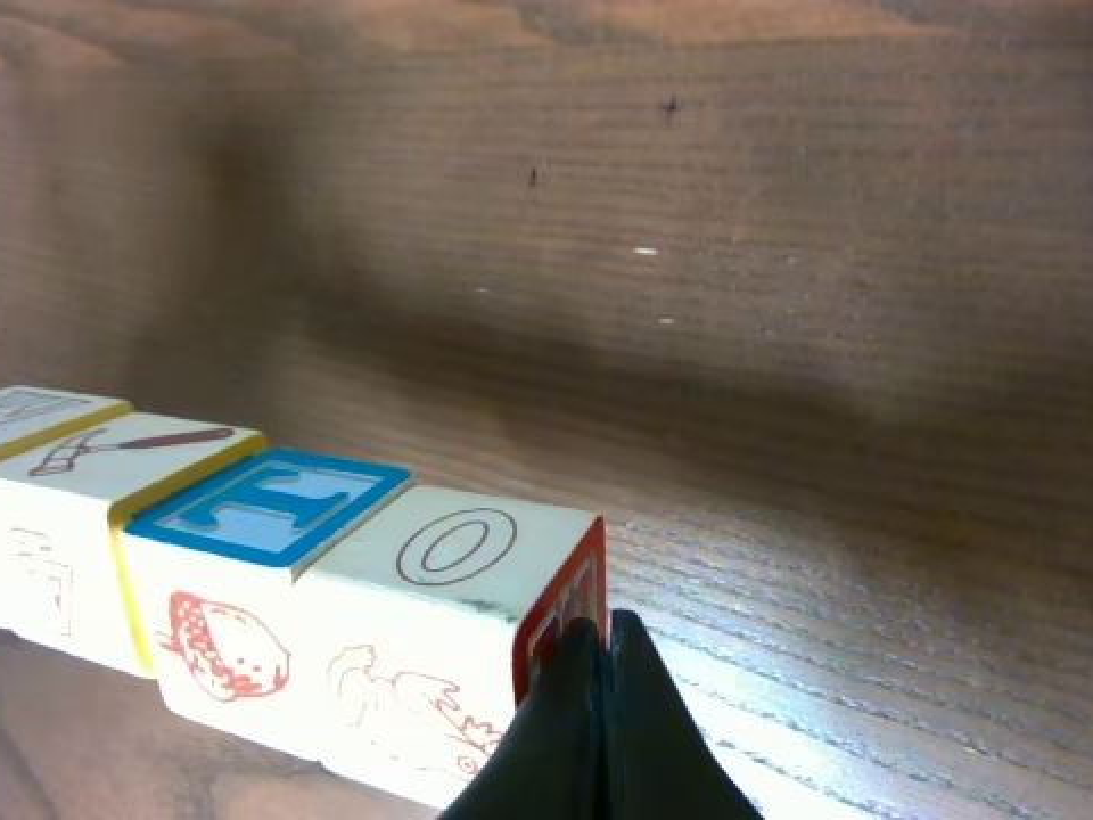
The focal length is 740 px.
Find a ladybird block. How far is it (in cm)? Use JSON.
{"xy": [222, 545], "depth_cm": 10.0}
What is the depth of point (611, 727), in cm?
6.7
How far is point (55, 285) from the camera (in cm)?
27.3
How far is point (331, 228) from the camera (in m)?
0.220
